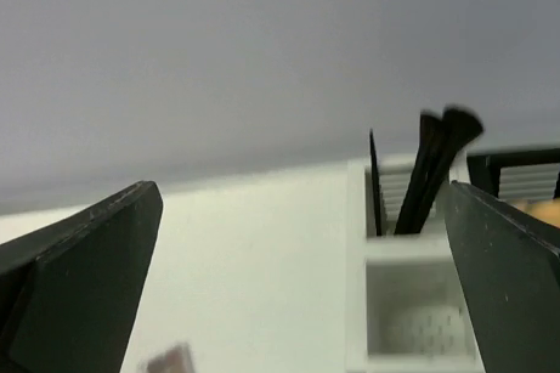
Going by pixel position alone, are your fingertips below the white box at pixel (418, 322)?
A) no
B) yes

A

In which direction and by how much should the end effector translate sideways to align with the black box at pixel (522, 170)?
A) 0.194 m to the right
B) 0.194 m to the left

A

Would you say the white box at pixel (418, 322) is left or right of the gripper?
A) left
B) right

B

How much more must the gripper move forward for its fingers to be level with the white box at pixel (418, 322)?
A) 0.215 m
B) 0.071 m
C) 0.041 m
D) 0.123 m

B

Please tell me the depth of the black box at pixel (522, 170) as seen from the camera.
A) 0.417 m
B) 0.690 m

A

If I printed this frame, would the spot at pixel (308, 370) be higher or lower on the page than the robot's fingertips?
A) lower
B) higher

A

